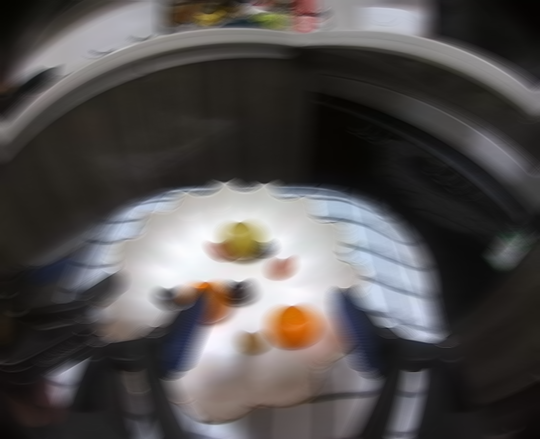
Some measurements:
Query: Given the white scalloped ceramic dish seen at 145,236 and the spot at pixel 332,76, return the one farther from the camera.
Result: Of the pair the white scalloped ceramic dish seen at 145,236 and the spot at pixel 332,76, the one farther out is the spot at pixel 332,76.
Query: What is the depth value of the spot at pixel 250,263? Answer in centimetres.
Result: Along the camera's viewing axis, the spot at pixel 250,263 is 27.0 centimetres out.
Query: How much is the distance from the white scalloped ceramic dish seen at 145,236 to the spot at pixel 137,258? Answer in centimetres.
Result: Taking depth into account, the white scalloped ceramic dish seen at 145,236 and the spot at pixel 137,258 are 3.2 centimetres apart.
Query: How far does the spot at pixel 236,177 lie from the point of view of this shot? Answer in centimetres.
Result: From the lens, the spot at pixel 236,177 is about 57.0 centimetres away.
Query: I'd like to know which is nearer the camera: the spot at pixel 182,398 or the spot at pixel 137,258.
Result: Depth-wise, of the spot at pixel 182,398 and the spot at pixel 137,258, the nearer is the spot at pixel 182,398.
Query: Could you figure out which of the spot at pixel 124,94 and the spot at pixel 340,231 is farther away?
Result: Between the spot at pixel 124,94 and the spot at pixel 340,231, the greater distance from the camera belongs to the spot at pixel 124,94.
